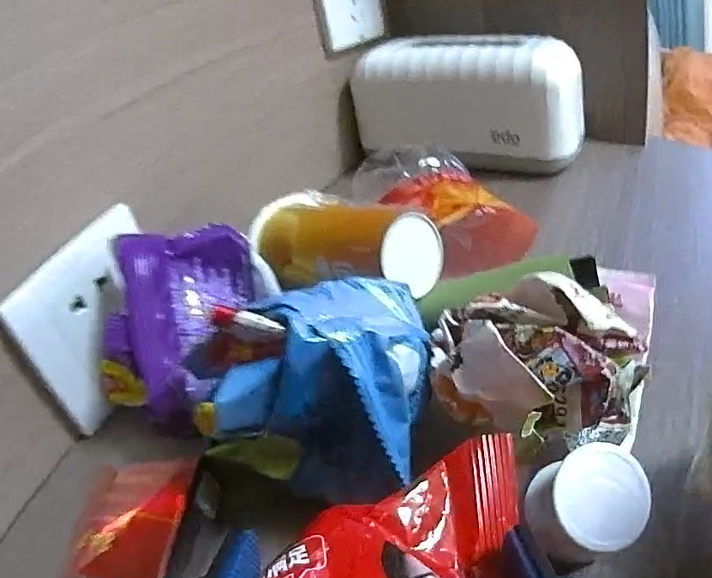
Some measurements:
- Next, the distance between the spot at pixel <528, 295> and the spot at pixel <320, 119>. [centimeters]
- Approx. 27.4cm.
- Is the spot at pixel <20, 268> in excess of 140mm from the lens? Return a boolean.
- True
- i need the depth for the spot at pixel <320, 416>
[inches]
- Approx. 5.4in.
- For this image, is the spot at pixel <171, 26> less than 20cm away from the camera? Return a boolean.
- False
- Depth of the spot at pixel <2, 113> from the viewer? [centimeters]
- Approx. 18.3cm.
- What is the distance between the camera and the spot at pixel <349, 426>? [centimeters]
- Approx. 13.8cm.
